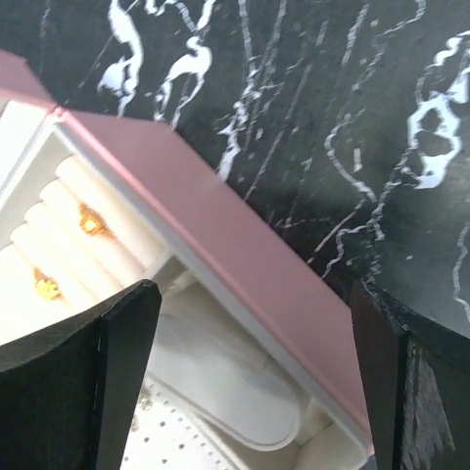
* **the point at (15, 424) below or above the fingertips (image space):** below
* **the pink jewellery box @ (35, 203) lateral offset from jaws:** 0.095 m left
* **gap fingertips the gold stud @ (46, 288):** 0.099 m
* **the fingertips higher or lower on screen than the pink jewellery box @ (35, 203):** lower
